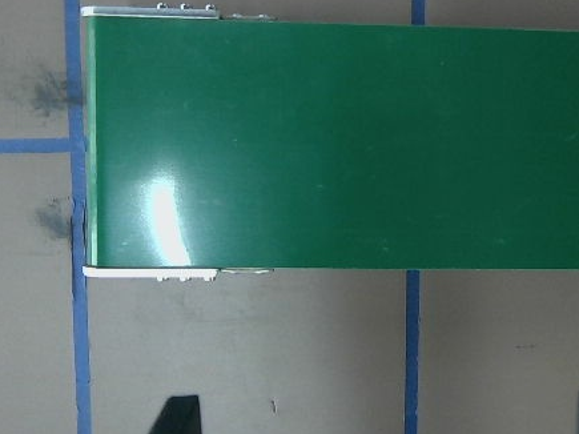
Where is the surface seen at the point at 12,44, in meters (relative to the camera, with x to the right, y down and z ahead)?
(-0.192, -0.120, 0.438)

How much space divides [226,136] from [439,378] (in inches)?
9.68

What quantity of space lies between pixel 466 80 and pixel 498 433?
10.84 inches

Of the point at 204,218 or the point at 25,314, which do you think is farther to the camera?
the point at 25,314

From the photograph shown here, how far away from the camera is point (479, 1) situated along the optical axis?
427 mm

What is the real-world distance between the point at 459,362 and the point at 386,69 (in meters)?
0.232

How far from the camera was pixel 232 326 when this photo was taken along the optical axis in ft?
1.520

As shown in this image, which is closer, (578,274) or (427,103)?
(427,103)

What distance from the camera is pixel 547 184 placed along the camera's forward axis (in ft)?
1.229

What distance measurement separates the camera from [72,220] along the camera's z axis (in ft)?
1.492

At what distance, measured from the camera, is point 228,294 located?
460mm

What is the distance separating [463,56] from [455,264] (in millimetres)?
129

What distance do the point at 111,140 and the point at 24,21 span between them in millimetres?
134

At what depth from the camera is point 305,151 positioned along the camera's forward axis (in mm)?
375

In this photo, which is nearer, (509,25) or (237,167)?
(237,167)

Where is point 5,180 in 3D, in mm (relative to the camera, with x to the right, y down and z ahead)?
(-200, -26, 452)

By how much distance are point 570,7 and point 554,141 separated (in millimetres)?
125

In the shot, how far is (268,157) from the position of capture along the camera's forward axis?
0.376 meters

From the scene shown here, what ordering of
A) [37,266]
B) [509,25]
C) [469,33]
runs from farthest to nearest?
[37,266]
[509,25]
[469,33]

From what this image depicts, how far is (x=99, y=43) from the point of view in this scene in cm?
36.6

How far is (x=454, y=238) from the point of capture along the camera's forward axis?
1.244 feet

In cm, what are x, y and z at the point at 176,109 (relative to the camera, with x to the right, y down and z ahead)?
(-6.8, -6.4, 37.3)

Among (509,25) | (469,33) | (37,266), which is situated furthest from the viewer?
(37,266)
